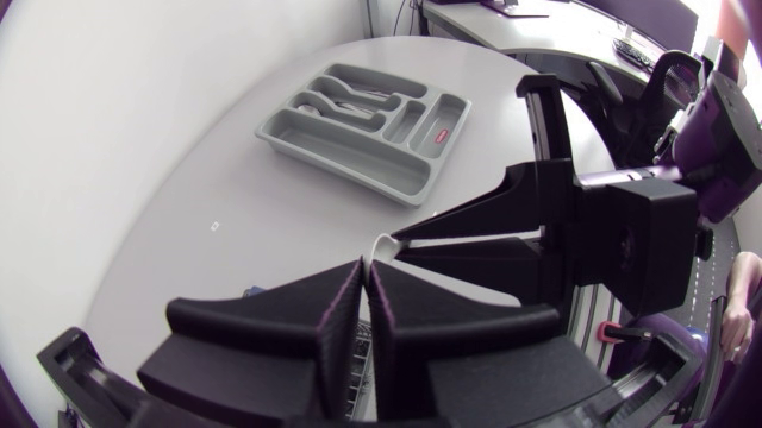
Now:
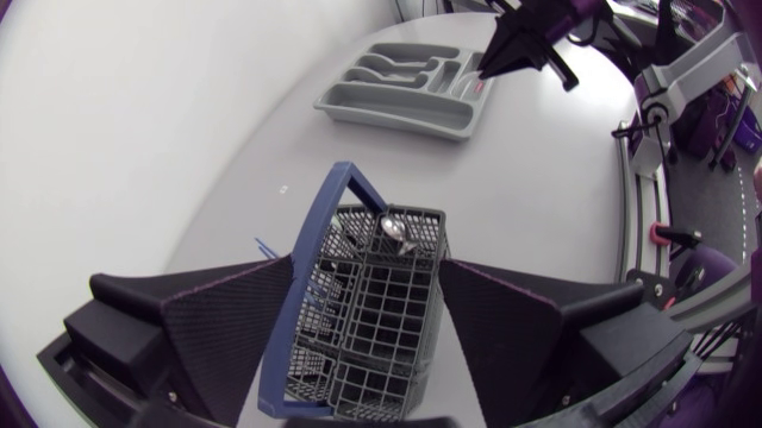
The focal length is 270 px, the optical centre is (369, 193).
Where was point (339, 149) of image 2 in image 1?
[277, 190]
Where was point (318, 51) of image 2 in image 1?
[274, 59]
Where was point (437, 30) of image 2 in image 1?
[407, 55]
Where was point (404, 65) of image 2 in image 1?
[362, 96]
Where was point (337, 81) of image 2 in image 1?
[285, 106]
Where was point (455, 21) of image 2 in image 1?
[428, 47]
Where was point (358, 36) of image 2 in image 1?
[321, 46]
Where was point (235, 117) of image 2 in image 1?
[174, 128]
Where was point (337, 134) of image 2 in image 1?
[277, 171]
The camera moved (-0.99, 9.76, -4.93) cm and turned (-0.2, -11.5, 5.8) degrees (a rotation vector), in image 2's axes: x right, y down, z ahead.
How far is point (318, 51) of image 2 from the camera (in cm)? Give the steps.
Match in image 1: (274, 59)
Lens distortion: too large to triangulate
Estimated depth ≈ 87.0 cm
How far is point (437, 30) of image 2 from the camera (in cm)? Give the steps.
Match in image 1: (407, 55)
Lens distortion: too large to triangulate
Estimated depth ≈ 72.8 cm
